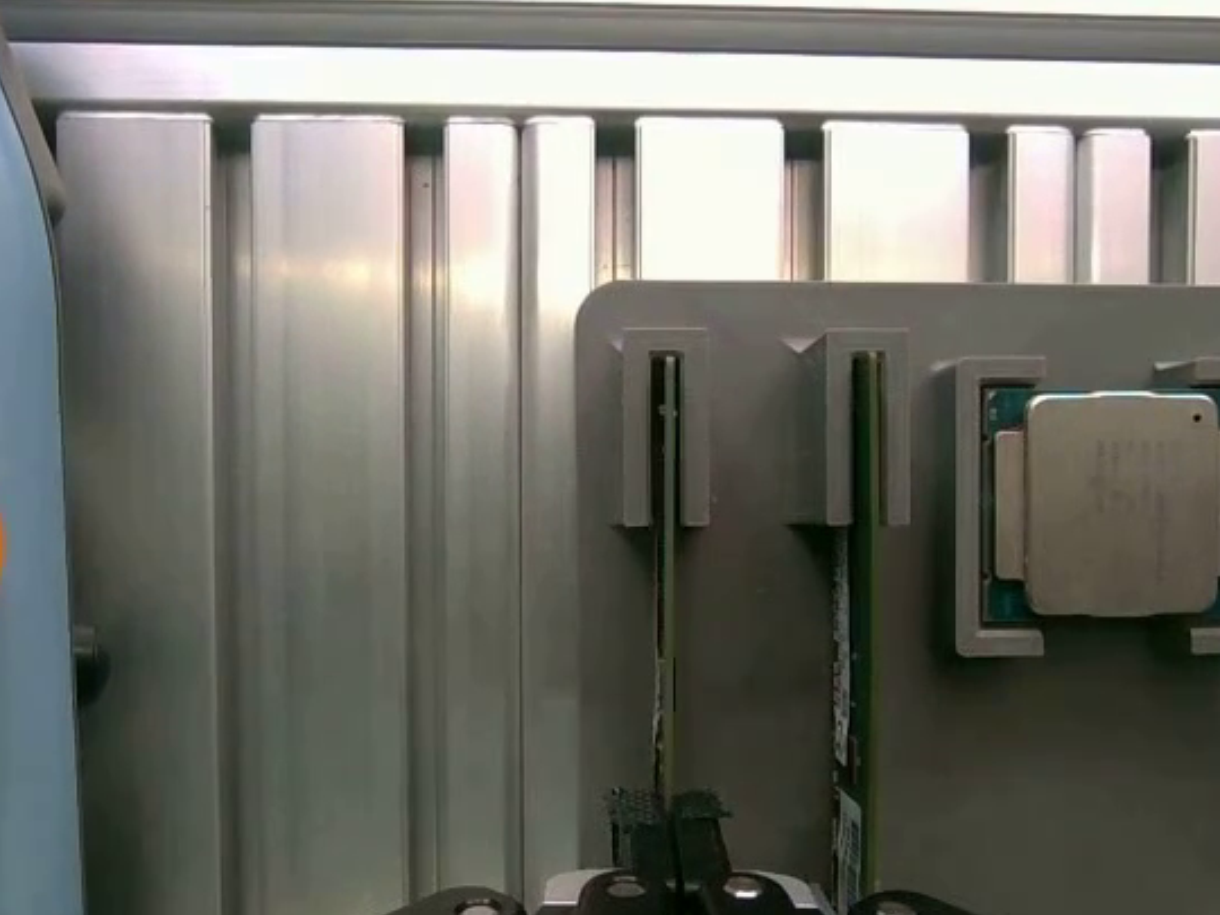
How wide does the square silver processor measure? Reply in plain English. Side to side, the width of the square silver processor is about 0.038 meters.
